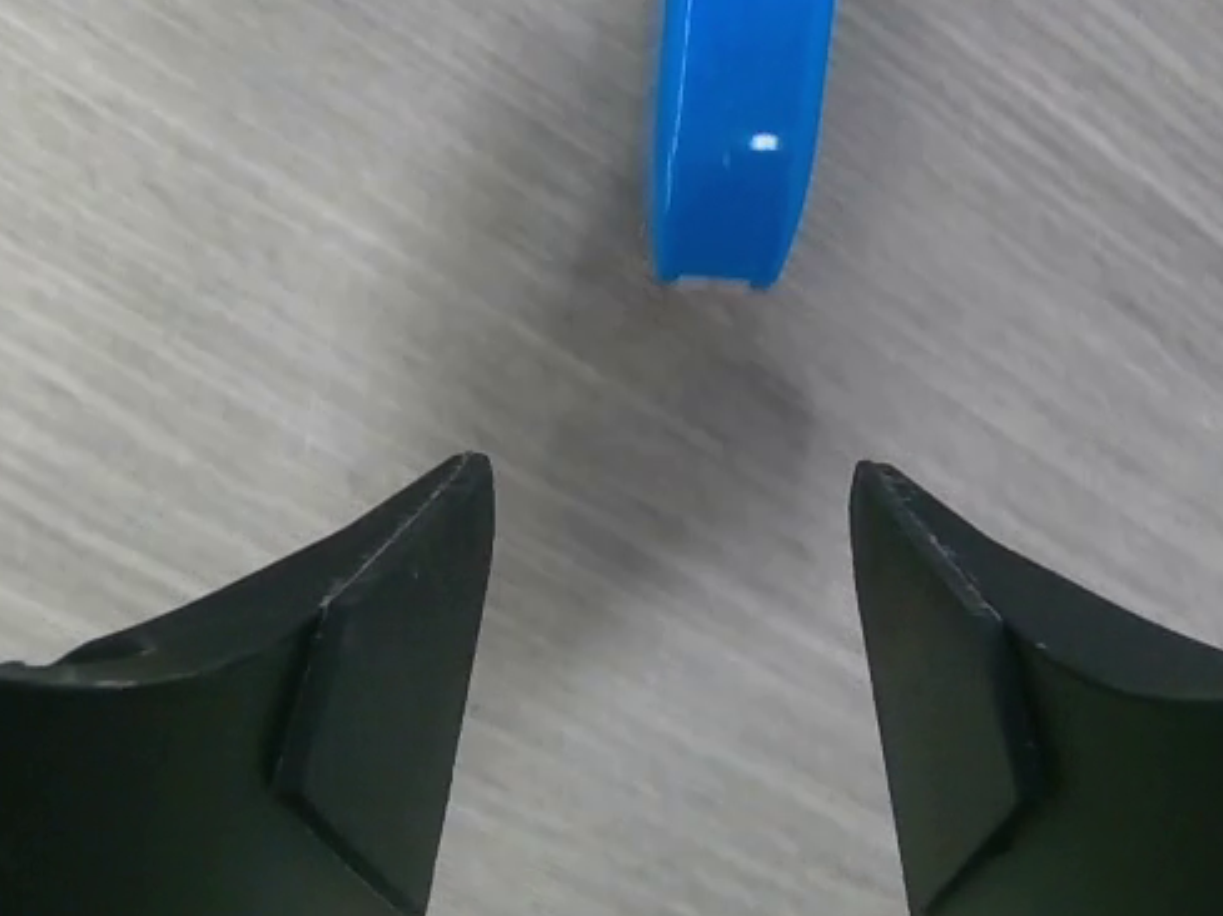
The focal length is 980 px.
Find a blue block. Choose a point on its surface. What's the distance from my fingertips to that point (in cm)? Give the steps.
Where the fingertips would meet: at (668, 488), depth ≈ 14.9 cm
Blue block: at (744, 108), depth ≈ 12.2 cm
Forward = object depth − fingertip depth = 12.2 − 14.9 = -2.7 cm
Right of the fingertips ≈ 1.0 cm
Down from the fingertips ≈ -5.0 cm
Straight-line distance = √(forward² + right² + down²) = √((-2.7)² + 1.0² + (-5.0)²) = 5.8 cm
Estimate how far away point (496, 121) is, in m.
0.160
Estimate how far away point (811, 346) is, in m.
0.174
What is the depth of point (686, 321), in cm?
17.0
